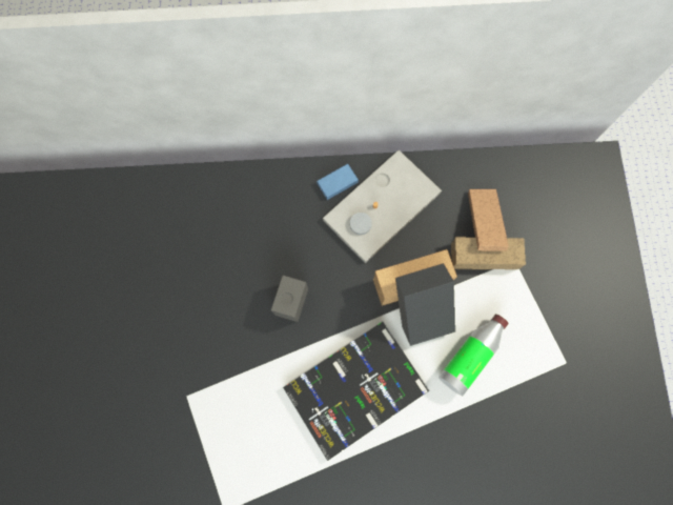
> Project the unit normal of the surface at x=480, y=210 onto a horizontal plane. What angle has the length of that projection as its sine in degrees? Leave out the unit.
23
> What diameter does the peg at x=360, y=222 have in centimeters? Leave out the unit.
4.2
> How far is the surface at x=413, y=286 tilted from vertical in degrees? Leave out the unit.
58
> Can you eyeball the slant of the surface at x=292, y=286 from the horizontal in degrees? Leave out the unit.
1
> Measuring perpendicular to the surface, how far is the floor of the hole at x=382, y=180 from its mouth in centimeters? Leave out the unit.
0.5
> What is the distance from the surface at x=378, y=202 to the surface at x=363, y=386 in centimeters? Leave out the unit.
34.8
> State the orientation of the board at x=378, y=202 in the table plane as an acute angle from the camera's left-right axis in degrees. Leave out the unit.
43
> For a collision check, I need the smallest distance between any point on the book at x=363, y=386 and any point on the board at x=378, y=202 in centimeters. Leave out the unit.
11.7
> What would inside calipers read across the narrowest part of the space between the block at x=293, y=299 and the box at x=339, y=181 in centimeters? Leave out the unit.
18.1
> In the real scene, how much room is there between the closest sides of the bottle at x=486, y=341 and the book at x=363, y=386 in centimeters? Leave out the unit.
2.6
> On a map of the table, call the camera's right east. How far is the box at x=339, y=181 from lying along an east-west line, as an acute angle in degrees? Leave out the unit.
31
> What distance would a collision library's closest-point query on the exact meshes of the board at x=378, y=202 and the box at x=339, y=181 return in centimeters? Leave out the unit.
1.1
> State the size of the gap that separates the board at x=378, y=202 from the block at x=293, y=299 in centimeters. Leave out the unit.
11.3
